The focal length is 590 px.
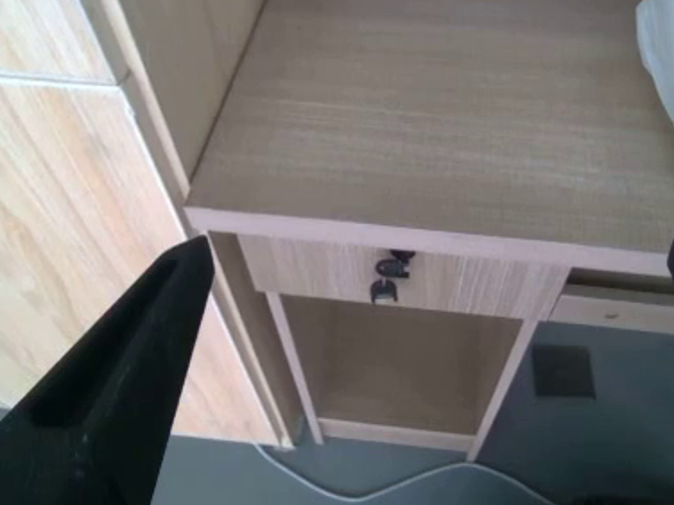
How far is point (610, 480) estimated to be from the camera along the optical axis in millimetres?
976

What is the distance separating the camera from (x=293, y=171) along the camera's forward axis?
18.99 inches

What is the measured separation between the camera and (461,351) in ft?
3.292

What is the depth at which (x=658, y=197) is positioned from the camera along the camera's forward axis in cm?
45.5

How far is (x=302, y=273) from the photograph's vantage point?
0.545m

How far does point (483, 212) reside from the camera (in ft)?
1.479

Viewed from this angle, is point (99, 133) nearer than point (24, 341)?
Yes

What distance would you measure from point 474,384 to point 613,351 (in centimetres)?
34.8

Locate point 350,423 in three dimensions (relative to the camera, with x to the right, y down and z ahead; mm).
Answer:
(22, 278, 951)

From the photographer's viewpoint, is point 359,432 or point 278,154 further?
point 359,432

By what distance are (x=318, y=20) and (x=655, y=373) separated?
915mm

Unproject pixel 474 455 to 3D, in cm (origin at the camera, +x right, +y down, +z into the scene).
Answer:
(22.9, 34.2, 96.9)

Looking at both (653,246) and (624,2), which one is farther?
(624,2)

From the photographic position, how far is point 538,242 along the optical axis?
43.3cm

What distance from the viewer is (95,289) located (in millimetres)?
610

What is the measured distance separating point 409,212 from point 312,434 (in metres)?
0.654

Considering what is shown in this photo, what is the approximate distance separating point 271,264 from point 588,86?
1.088 ft

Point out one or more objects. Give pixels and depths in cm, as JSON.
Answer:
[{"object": "small black drawer latch", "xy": [388, 269], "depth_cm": 48.5}]
